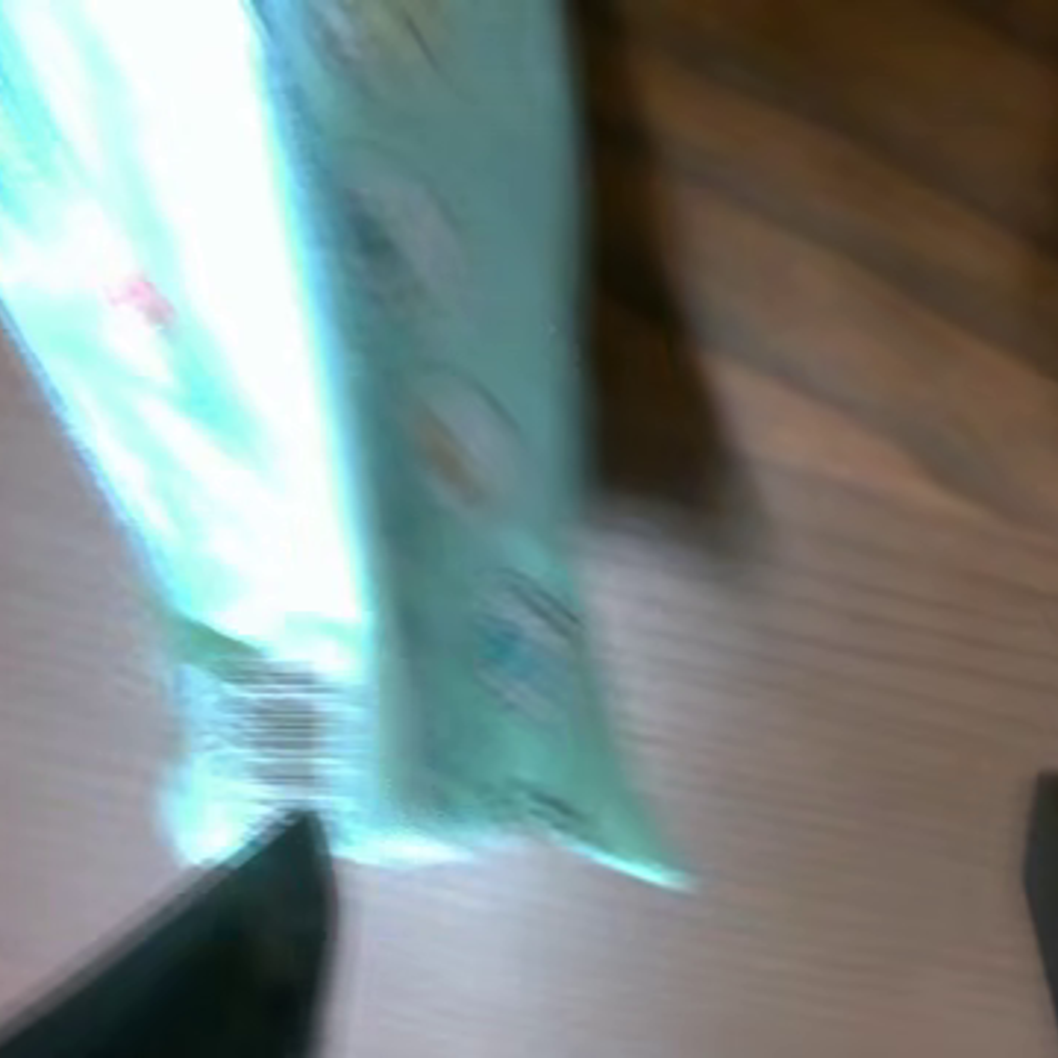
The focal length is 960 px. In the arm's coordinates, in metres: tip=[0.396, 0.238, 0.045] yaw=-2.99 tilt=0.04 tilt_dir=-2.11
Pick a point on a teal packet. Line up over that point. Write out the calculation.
Teal packet: at (254, 192)
Spot straight below the gripper: (645, 619)
Offset right in the image ≈ -0.033 m
Offset up in the image ≈ 0.064 m
Image right, in the arm's axes = (cos(yaw), sin(yaw)) = (cos(-2.99), sin(-2.99)) = (-0.989, -0.151)
Image up, in the arm's axes = (-sin(yaw), cos(yaw)) = (0.151, -0.989)
Move = offset right × image right + offset up × image up = -0.033 × (-0.989, -0.151) + 0.064 × (0.151, -0.989) = (0.042, -0.058) m
New position = tip + move = (0.396, 0.238) + (0.042, -0.058) = (0.438, 0.180) m
Length of the move = √(0.042² + (-0.058)²) = 0.072 m
Already lined up (within 0.02 m)? 0.072 ≥ 0.02, so no
